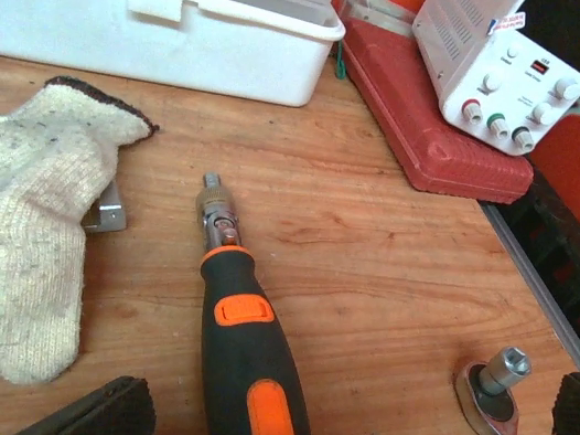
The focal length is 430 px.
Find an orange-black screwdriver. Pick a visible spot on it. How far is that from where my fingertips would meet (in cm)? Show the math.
Where the fingertips would meet: at (353, 395), depth: about 9.6 cm
Orange-black screwdriver: at (254, 395), depth: about 15.0 cm
Ahead = object depth - fingertip depth = 15.0 - 9.6 = 5.4 cm
Right of the fingertips: about -3.4 cm
Down from the fingertips: about 1.9 cm
Total distance = sqrt(ahead^2 + right^2 + down^2) = sqrt(5.4^2 + (-3.4)^2 + 1.9^2) = 6.7 cm
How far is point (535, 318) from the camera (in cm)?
29.3
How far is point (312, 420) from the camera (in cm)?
19.0
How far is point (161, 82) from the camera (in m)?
0.311
